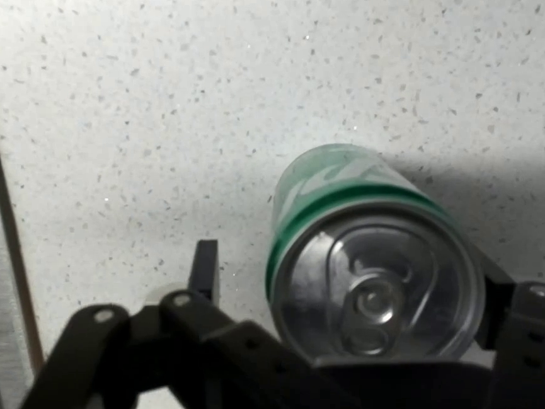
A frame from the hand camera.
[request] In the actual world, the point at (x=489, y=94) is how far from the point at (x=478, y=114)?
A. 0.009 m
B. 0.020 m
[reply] A.
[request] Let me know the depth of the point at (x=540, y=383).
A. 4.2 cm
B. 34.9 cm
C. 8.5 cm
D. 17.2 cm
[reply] C.
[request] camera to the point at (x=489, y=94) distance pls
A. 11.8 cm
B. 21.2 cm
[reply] B.
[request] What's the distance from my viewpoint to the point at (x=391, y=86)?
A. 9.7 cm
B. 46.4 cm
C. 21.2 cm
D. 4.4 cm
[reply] C.
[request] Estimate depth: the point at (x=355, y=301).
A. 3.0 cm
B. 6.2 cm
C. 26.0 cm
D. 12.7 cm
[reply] D.
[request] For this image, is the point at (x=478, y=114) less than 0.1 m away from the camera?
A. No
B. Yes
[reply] A.
